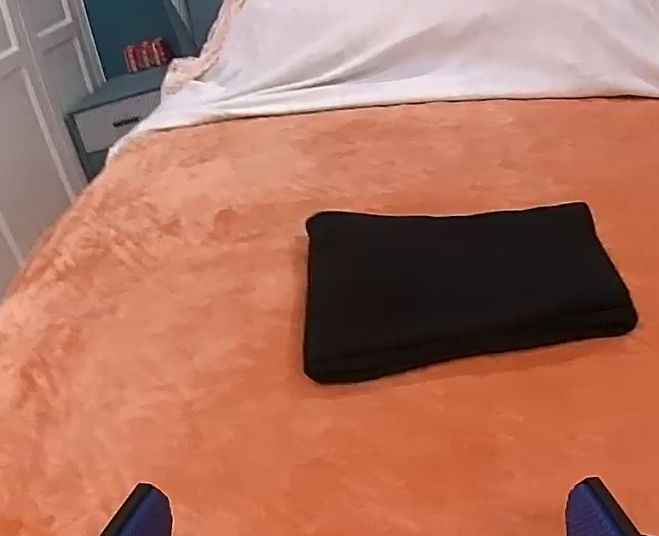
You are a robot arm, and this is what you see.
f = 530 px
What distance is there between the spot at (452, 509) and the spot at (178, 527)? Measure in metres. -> Straight line: 0.207 metres.
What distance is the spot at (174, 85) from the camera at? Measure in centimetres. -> Roughly 139.8 centimetres from the viewpoint.
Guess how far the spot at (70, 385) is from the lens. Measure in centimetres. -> It's about 50.3 centimetres away.
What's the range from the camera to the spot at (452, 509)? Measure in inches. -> 13.1 inches.
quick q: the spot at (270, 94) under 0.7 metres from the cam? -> No.
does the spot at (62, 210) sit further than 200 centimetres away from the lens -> No.
